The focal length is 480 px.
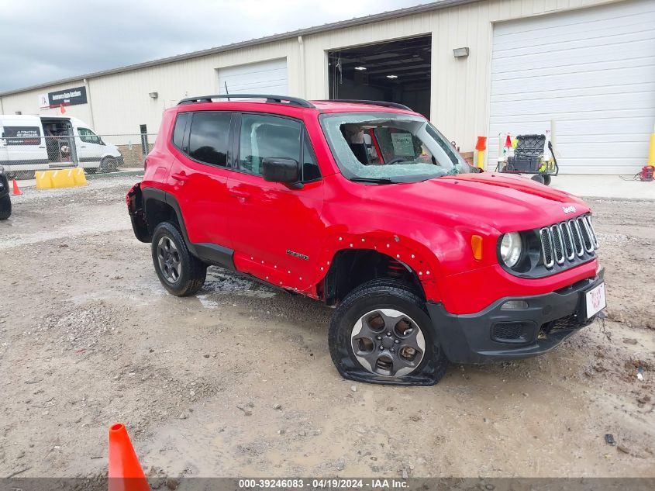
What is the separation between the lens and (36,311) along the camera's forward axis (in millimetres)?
4926

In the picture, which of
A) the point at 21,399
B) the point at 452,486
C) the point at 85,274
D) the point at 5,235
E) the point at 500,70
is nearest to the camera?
the point at 452,486

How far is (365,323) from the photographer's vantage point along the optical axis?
3.23 meters

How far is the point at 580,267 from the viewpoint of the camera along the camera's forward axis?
3059mm

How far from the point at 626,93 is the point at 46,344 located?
14.2 metres

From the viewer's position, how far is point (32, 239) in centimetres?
834

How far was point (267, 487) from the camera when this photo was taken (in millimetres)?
2459

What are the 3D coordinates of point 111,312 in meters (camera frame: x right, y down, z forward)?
(-2.18, 0.68, 4.86)

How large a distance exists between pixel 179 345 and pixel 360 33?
15.2m

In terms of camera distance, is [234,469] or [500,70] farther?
[500,70]

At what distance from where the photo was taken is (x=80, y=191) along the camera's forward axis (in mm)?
14562

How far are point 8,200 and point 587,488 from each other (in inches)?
438

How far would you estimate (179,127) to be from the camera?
15.9ft

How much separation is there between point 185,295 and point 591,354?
3.87m

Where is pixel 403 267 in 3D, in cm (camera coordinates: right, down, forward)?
(53, 15, 336)

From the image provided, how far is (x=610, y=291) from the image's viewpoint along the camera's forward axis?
4945mm

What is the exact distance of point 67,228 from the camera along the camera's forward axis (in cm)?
932

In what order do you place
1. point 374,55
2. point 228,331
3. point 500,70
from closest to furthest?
point 228,331, point 500,70, point 374,55

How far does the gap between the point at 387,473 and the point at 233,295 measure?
3.14m

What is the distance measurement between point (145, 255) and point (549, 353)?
5657mm

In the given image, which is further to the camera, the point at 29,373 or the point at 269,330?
the point at 269,330

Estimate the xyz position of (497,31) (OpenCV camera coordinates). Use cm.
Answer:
(498, -627, 1414)

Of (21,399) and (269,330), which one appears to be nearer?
(21,399)
